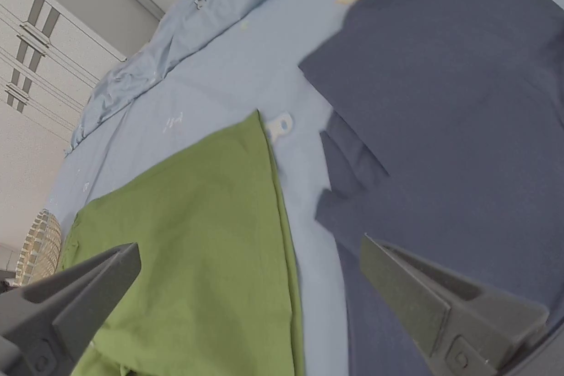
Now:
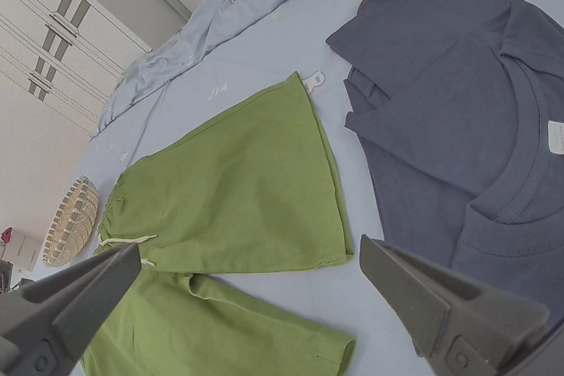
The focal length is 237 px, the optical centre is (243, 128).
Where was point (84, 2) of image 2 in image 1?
[54, 11]
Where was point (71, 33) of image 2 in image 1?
[42, 43]
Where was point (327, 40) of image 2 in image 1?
[300, 65]
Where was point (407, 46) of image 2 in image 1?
[416, 82]
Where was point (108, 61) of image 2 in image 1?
[83, 71]
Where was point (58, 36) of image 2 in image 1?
[30, 47]
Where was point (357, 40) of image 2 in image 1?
[342, 67]
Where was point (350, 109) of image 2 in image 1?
[327, 184]
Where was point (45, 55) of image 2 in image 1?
[19, 66]
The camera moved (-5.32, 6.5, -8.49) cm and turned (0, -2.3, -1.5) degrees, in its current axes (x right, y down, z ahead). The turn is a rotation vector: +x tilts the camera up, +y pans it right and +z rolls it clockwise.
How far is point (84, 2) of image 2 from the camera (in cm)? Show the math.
Same point in image 1: (54, 11)
Lens distortion: too large to triangulate
Depth ≈ 113.7 cm
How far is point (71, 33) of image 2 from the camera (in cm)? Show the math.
Same point in image 1: (42, 43)
Lens distortion: too large to triangulate
Depth ≈ 130.6 cm
